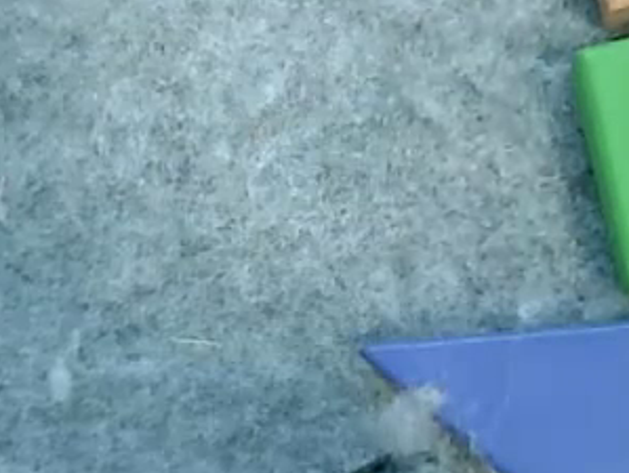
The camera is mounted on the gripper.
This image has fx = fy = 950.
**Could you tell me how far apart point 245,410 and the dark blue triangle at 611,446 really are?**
5.4 cm

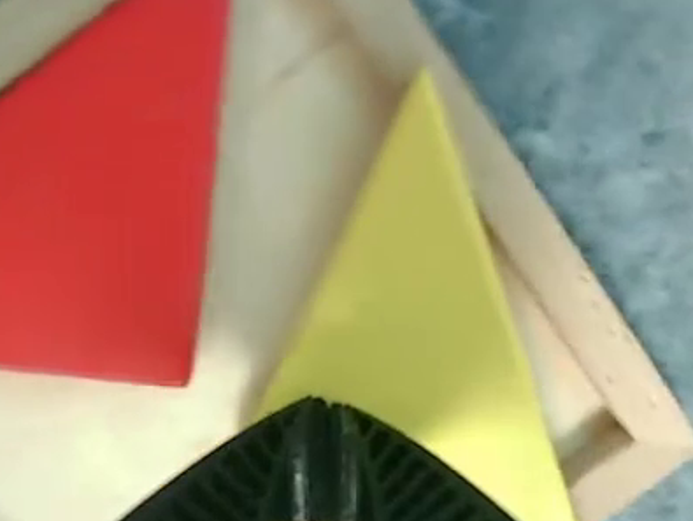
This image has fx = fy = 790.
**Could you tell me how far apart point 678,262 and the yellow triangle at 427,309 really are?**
4.5 cm

